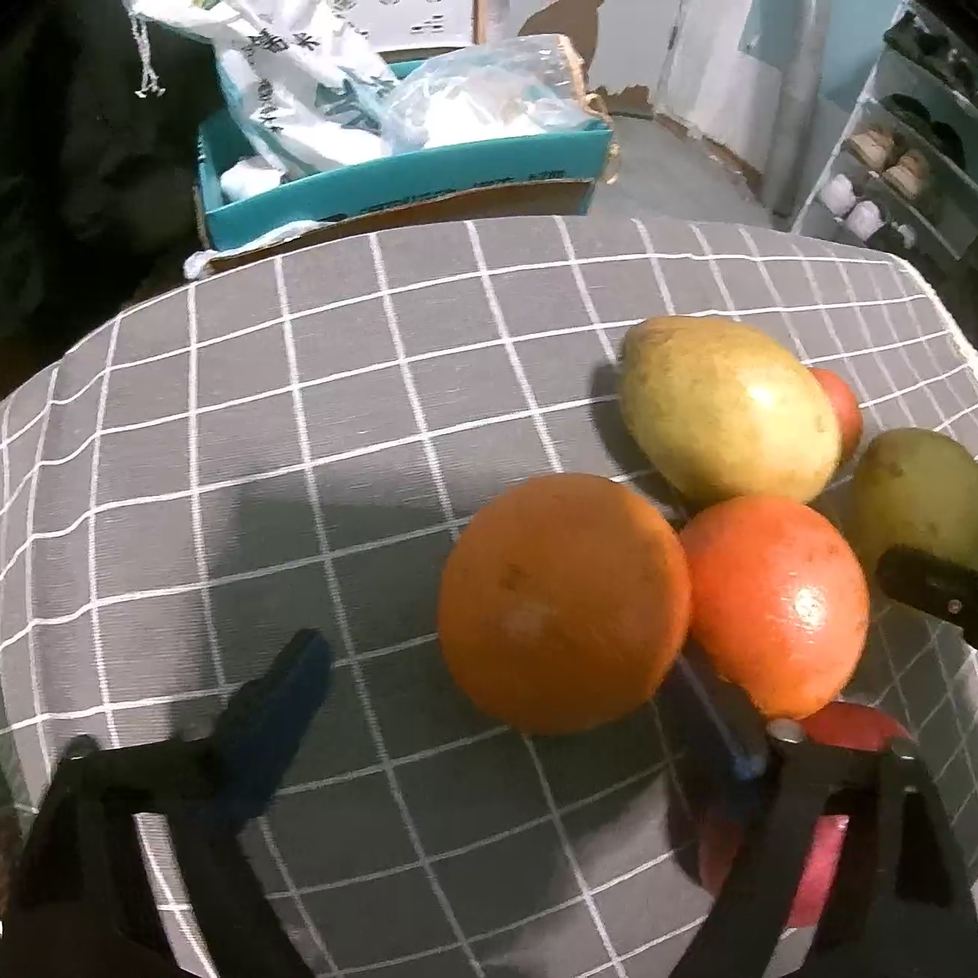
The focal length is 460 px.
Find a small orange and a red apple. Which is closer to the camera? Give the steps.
Small orange: at (565, 582), depth ≈ 8.2 cm
Red apple: at (836, 388), depth ≈ 13.8 cm
Compare the depths: 8.2 < 13.8
Closer to the camera: small orange
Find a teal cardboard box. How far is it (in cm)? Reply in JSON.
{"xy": [335, 195], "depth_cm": 25.9}
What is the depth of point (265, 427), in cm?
14.4
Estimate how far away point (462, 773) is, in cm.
11.5
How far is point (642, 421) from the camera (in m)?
0.131
